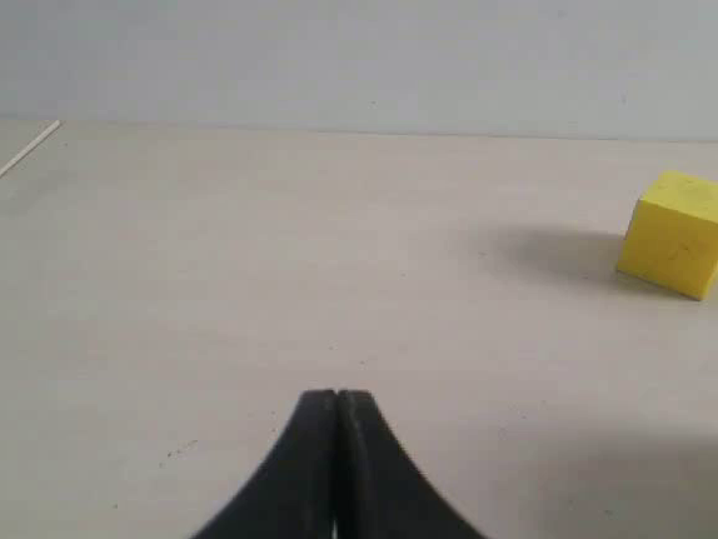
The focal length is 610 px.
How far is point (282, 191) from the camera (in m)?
0.560
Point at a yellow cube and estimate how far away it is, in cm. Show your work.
Pixel: (683, 221)
Endpoints: (661, 284), (699, 178)
Apparent span = √((699 − 661)² + (284 − 178)²) = 113 px
Real span ≈ 8.0 cm
Distance from the camera = focal length × real span / apparent span = 610 × 8.0 / 113 = 43.2 cm
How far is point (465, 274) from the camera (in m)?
0.455
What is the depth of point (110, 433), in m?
0.339
